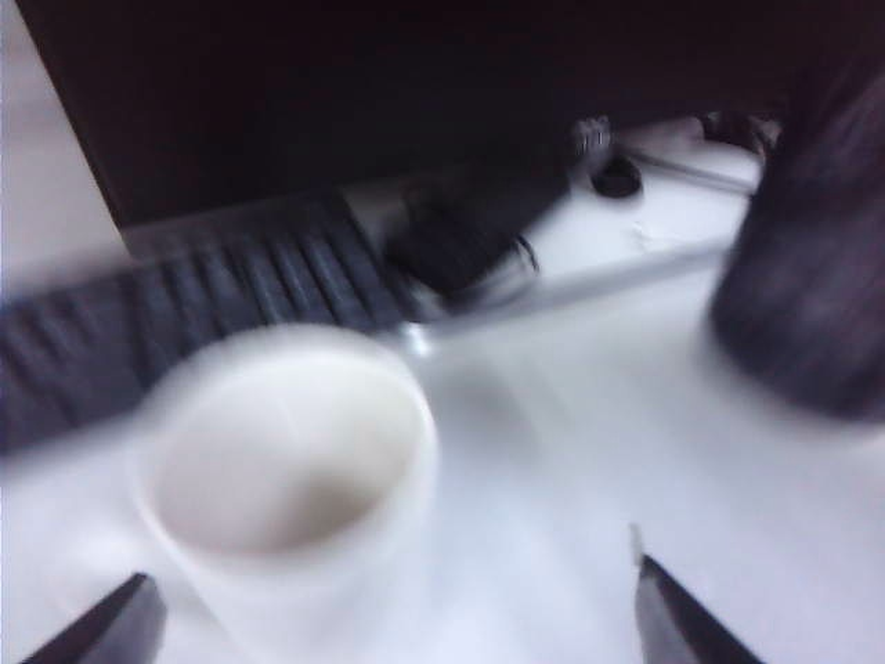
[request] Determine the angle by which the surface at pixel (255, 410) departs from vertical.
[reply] ~8 deg
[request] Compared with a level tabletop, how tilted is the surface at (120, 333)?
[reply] ~0 deg
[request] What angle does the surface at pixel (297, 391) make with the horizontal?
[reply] ~82 deg
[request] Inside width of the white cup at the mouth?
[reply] ~0.077 m
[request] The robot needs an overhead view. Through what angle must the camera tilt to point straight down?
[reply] ~46 deg
